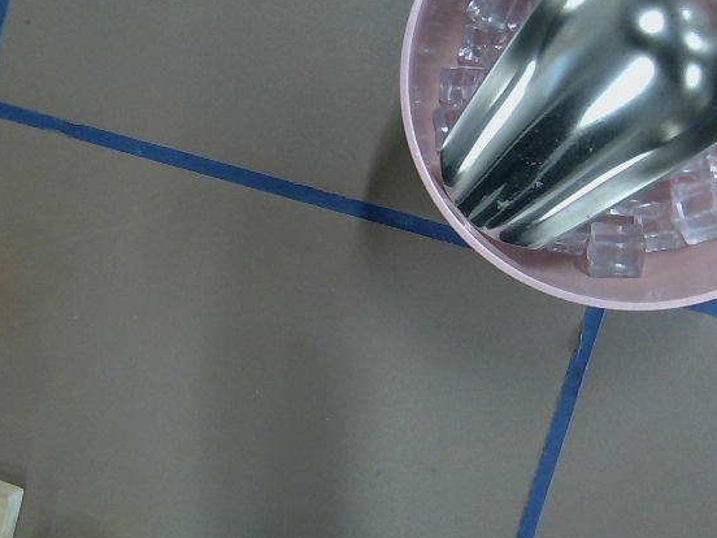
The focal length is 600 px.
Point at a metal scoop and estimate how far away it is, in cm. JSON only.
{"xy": [616, 85], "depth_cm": 26.7}
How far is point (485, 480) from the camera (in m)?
0.36
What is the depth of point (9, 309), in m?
0.39
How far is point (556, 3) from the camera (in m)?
0.26
